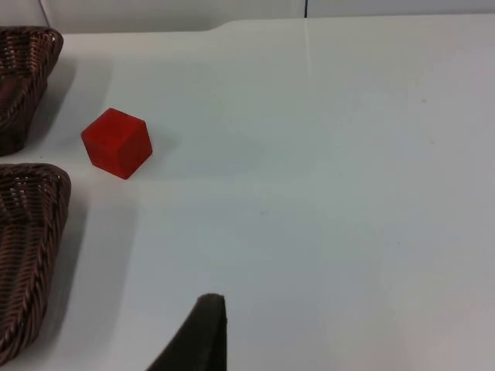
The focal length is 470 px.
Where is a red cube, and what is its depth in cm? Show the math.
Pixel: (117, 142)
Edge pixels: (94, 165), (141, 119)
Apparent size = √((141 - 94)² + (165 - 119)²) = 66 px
Physical size ≈ 7.6 cm
Distance = focal length · physical size / apparent size = 470 · 7.6 / 66 = 54.1 cm
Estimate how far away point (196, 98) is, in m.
0.611
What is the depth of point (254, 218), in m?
0.483
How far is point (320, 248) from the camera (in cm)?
45.7
